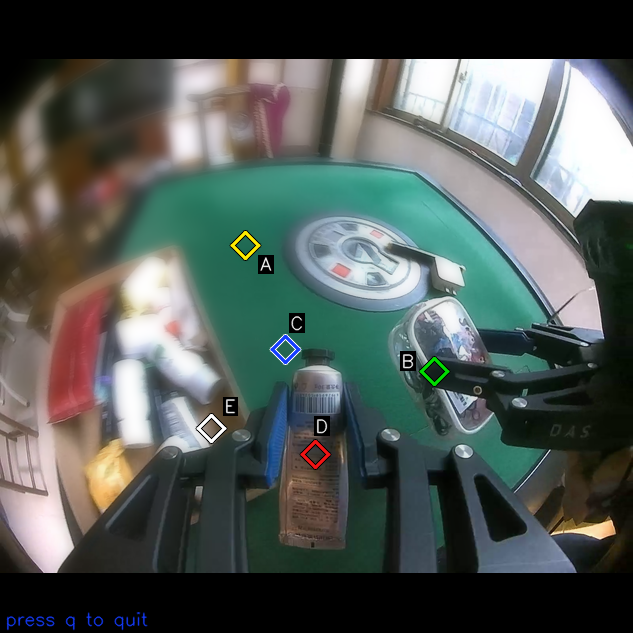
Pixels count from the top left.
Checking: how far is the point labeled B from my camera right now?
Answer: 0.128 m
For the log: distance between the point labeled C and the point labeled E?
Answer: 0.111 m
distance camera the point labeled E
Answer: 0.189 m
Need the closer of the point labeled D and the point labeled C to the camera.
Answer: the point labeled D
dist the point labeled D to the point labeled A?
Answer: 0.316 m
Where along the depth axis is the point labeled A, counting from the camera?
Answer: 0.339 m
